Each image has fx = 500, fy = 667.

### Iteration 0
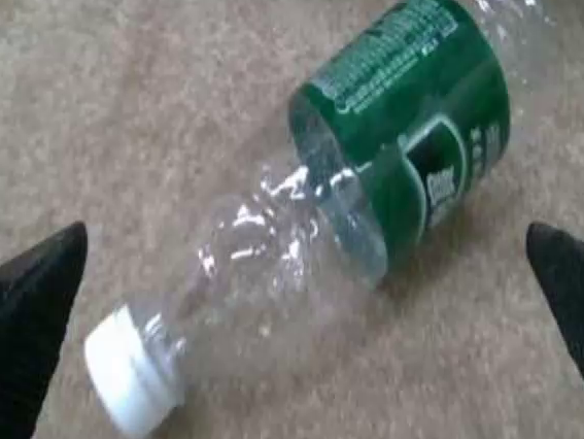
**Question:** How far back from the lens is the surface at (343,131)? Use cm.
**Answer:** 17.9 centimeters

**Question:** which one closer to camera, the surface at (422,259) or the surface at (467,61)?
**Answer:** the surface at (467,61)


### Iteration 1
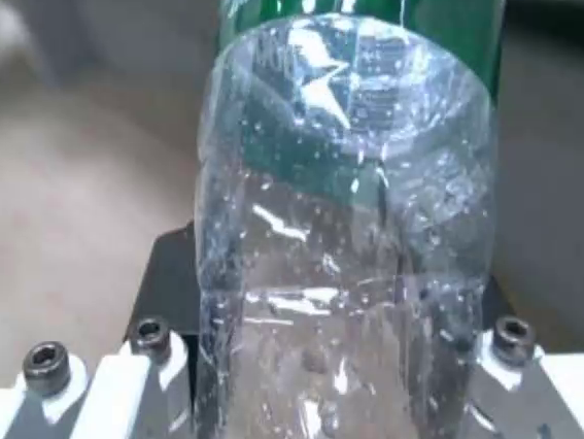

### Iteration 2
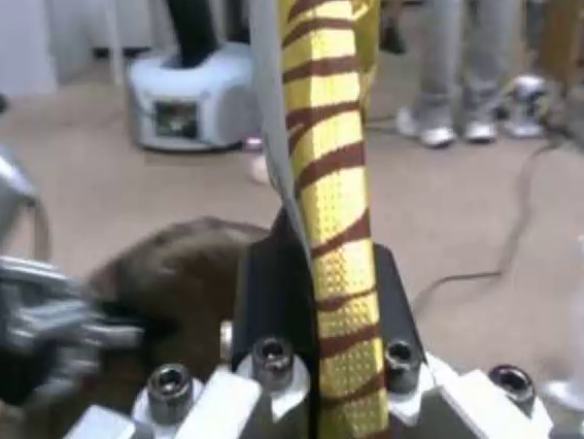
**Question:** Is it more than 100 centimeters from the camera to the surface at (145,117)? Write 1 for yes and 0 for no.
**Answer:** 1

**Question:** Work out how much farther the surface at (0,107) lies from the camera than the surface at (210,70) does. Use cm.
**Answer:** 49.1 centimeters

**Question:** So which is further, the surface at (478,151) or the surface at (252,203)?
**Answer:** the surface at (478,151)


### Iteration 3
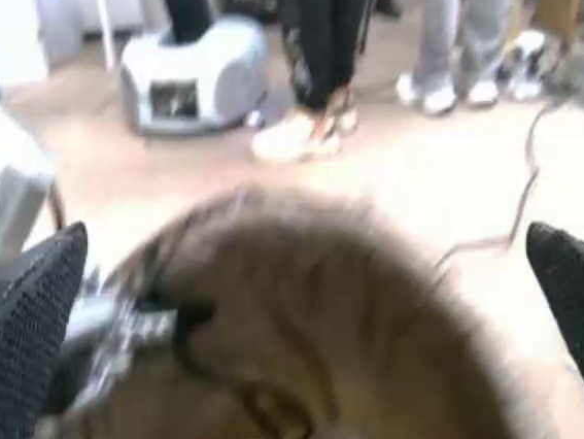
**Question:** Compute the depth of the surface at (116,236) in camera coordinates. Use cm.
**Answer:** 133.9 centimeters

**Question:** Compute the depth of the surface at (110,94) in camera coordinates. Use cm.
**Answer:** 229.4 centimeters

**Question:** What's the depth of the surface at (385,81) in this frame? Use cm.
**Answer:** 218.7 centimeters


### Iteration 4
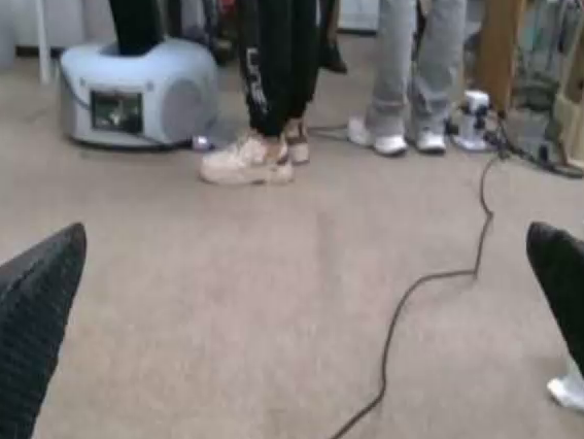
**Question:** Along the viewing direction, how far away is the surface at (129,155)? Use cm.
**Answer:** 166.4 centimeters

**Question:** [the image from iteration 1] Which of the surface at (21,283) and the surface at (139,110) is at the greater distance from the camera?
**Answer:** the surface at (139,110)

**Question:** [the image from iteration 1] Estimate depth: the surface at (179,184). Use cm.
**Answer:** 55.7 centimeters

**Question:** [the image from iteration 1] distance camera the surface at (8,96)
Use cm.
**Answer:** 72.2 centimeters

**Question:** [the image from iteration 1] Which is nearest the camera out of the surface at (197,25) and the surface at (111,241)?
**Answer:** the surface at (111,241)

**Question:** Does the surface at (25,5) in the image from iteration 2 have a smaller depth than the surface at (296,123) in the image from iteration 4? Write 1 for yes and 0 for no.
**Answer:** 0

